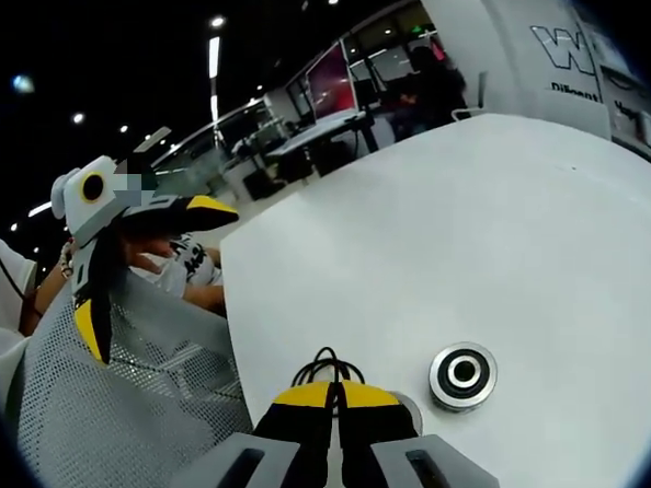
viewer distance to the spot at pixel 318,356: 168mm
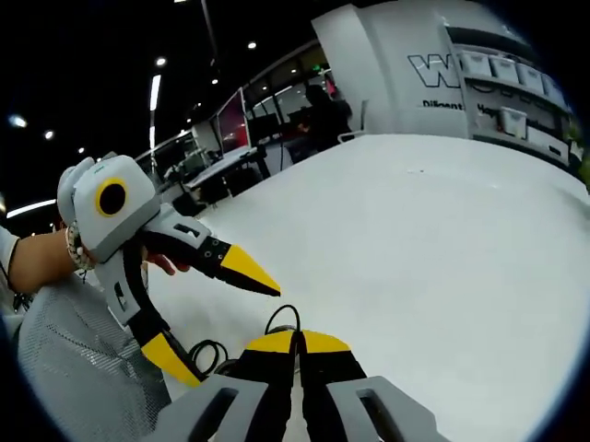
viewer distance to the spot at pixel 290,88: 2847mm
